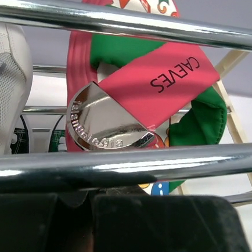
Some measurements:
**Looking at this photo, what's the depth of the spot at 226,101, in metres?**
0.320

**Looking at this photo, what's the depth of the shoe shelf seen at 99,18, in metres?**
0.082

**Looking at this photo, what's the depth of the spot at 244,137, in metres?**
0.301

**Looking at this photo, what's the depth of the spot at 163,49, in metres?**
0.150

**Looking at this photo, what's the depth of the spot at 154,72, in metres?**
0.140

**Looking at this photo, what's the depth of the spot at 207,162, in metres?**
0.069

